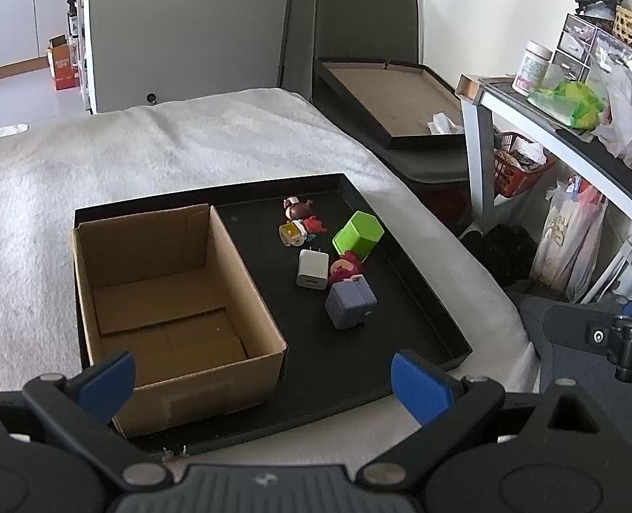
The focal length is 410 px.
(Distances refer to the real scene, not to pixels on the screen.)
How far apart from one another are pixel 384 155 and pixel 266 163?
0.269m

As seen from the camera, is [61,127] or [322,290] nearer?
[322,290]

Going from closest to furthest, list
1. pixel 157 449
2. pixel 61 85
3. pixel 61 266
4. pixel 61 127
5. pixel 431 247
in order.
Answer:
1. pixel 157 449
2. pixel 61 266
3. pixel 431 247
4. pixel 61 127
5. pixel 61 85

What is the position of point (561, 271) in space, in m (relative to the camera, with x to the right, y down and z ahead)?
(0.535, 0.031, 0.774)

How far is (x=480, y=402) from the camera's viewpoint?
3.34 inches

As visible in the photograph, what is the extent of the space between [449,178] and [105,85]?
1.475 metres

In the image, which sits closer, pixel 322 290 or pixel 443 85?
pixel 322 290

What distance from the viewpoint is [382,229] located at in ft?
1.755

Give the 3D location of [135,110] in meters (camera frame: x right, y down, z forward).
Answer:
(-0.382, -0.318, 0.782)

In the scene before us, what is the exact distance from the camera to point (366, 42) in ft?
3.439

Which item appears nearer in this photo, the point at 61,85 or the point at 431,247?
the point at 431,247

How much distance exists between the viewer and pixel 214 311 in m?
0.433

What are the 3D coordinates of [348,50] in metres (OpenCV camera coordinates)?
(0.103, -0.564, 1.030)

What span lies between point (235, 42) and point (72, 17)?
31.71 inches

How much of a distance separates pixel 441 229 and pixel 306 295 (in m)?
0.273

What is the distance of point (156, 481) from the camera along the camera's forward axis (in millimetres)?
54

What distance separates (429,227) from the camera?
0.634 metres

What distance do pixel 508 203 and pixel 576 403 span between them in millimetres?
968

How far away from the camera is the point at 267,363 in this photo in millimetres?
313

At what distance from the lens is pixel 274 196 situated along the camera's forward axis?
609mm

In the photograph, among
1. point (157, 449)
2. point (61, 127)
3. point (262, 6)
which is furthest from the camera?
point (262, 6)

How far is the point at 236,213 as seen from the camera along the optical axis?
1.879ft

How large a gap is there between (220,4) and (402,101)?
107.8cm
